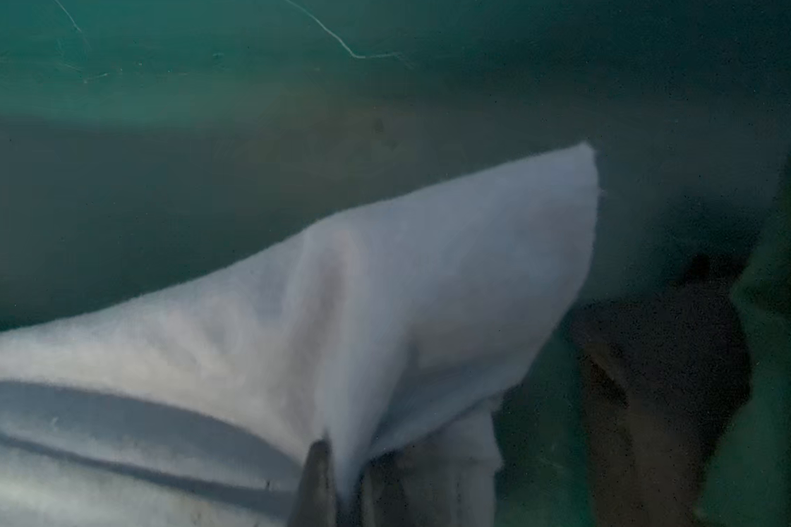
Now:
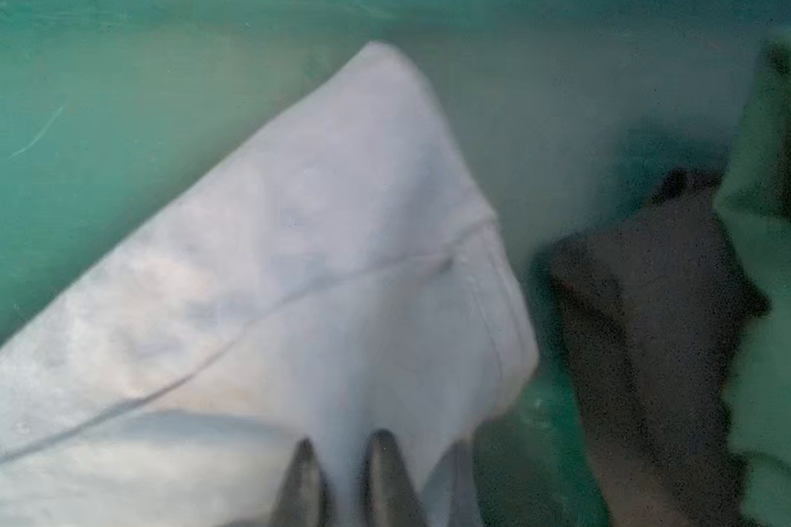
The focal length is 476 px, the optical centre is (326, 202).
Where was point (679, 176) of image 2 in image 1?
[705, 260]
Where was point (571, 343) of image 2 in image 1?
[585, 398]
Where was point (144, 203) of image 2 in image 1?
[234, 234]
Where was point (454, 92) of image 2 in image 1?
[501, 161]
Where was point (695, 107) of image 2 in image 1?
[737, 192]
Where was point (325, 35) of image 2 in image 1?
[391, 104]
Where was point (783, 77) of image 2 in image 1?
out of view
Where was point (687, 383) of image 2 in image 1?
[675, 451]
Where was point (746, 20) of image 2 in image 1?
out of view
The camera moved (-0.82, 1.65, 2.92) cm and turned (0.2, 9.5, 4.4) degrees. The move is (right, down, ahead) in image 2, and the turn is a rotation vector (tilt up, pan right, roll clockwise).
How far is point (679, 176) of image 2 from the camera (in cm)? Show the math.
Match in image 1: (705, 260)
Lens distortion: small
With the camera's turn undone = (705, 260) rotated by (-0.2, -9.5, -4.4) degrees = (593, 232)
Parallax in x = 593 − 679 = -86 px
Pixels from centre = 593 − 326 = 267 px
Depth = (focal length × move right − pixels from centre × move ahead) / parallax = (476 × (-0.82) − 267 × 2.92) / (-86) = (-390.32 − 779.64) / (-86) = -1169.96 / (-86) = 13.6 cm
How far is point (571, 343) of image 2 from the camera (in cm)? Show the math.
Match in image 1: (585, 398)
Lens distortion: small, but non-square pixels can throw off triangulation
Depth ≈ 13.4 cm
